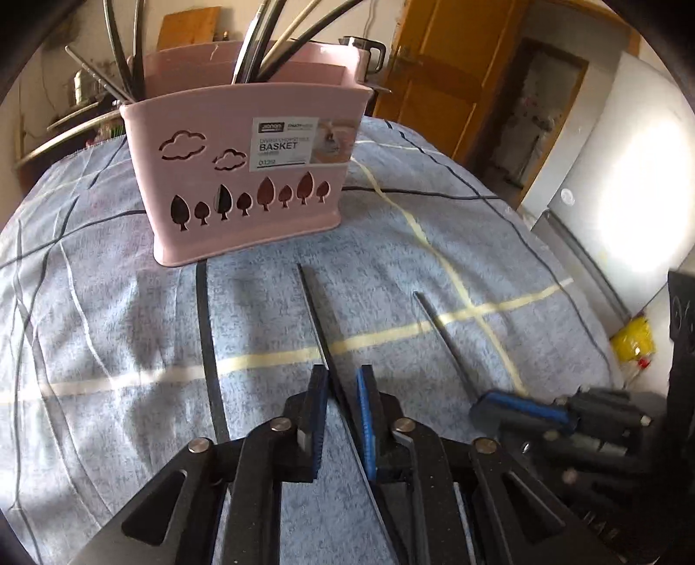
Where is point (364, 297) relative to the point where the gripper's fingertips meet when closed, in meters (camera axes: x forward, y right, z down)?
(0.032, 0.013, -0.039)

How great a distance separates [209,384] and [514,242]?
1.035 feet

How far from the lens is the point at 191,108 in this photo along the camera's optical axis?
0.280ft

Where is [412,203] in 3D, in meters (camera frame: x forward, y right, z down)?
(0.247, 0.068, -0.100)

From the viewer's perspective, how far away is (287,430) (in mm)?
75

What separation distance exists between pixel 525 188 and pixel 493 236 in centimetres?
278.3

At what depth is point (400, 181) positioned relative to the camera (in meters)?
0.28

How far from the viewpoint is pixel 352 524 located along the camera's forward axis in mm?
87

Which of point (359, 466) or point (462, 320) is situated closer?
point (359, 466)

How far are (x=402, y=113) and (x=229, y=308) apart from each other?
1478 millimetres

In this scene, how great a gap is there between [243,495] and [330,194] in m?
0.18

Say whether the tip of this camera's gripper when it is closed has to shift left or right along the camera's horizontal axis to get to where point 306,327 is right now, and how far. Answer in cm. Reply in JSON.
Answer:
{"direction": "left", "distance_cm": 2.0}

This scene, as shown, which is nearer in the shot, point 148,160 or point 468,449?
point 468,449

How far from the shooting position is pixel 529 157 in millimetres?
2672

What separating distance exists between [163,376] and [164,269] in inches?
2.87

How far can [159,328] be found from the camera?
0.394 ft

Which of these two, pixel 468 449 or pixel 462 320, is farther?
pixel 462 320

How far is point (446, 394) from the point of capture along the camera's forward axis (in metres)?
0.13

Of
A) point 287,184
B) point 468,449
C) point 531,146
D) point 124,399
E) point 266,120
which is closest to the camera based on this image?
point 468,449

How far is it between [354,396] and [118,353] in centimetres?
12.9

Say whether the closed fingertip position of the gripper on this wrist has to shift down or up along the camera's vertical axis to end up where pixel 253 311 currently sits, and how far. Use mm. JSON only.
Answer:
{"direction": "up", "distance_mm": 31}

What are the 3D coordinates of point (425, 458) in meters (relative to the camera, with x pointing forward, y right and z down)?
(0.062, 0.022, 0.042)

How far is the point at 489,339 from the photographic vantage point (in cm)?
16.1

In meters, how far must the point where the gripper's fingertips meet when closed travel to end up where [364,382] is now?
0.03

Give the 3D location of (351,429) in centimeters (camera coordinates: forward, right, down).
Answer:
(11.4, 0.3, 5.8)

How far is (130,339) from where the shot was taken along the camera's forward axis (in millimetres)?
110

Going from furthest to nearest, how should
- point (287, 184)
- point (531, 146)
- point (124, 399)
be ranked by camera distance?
point (531, 146)
point (287, 184)
point (124, 399)
